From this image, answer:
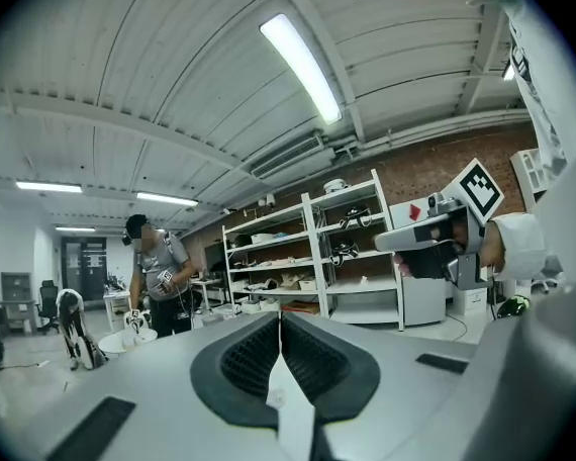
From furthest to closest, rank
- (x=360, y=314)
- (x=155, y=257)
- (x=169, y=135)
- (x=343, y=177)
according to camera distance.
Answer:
(x=343, y=177) → (x=360, y=314) → (x=169, y=135) → (x=155, y=257)

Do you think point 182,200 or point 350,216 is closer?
point 350,216

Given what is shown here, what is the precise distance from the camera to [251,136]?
2.243m

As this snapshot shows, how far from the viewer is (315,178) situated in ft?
10.475

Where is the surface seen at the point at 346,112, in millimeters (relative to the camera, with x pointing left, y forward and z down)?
(-913, 1993, -1824)

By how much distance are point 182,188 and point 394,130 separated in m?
4.799

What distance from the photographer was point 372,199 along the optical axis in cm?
256.6

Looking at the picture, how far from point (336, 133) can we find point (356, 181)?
3.149ft

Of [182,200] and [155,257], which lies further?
[182,200]

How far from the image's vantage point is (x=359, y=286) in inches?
80.60

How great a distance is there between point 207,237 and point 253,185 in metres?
2.801

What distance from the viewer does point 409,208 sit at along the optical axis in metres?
1.755

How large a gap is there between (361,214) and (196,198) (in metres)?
3.990

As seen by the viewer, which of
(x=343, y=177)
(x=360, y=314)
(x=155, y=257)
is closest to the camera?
(x=155, y=257)

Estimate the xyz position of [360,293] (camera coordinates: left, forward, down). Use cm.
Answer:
(-132.0, 253.2, 113.5)

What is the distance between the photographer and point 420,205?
1.683m

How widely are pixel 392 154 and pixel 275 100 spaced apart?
2.276 metres

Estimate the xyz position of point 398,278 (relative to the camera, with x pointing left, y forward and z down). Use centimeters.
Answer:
(-146.0, 173.5, 61.7)

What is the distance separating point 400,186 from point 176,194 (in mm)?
4977

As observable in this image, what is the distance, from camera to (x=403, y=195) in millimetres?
2371

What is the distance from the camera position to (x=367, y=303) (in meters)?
2.408

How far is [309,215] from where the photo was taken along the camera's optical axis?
7.844ft

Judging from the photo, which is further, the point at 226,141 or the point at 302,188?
the point at 302,188
